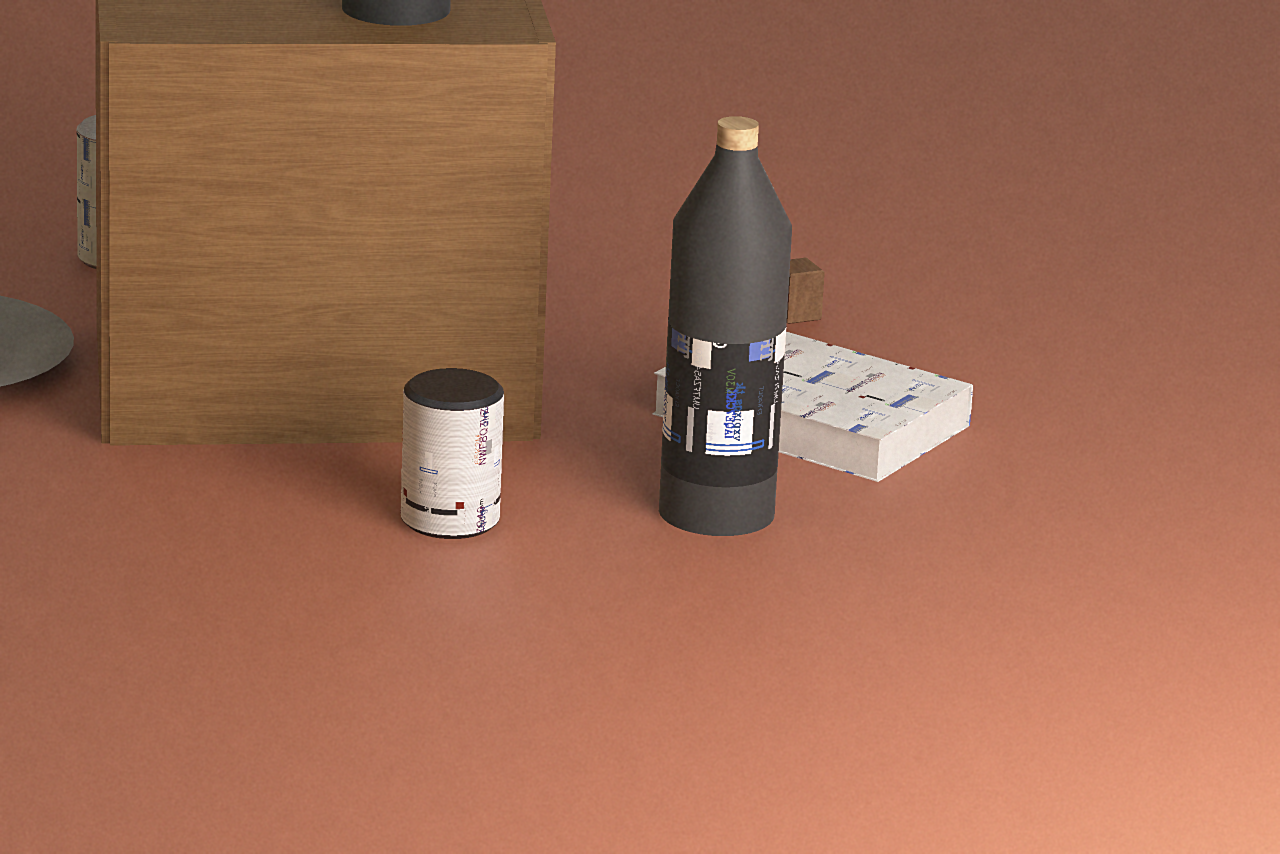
Answer this for the image: the bottle seen at (726, 344) closer to the camera than point (1111, 151)? (yes/no)
Yes.
Estimate the camera's range to the block seen at (804, 291).
That's 3.72m.
Please identify which of the can seen at (452, 453) and point (557, 24) is nearest the camera.
The can seen at (452, 453), I think.
Distance of point (369, 411) from the lens?
Around 3.45m.
How far into the scene is point (10, 415), counting from the camera?
The depth is 3.48m.
Determine whether point (97, 413) is located at a distance greater than 1m from the camera. (yes/no)
Yes.
what is distance of point (440, 306) to the camera
I'd say 3.42m.
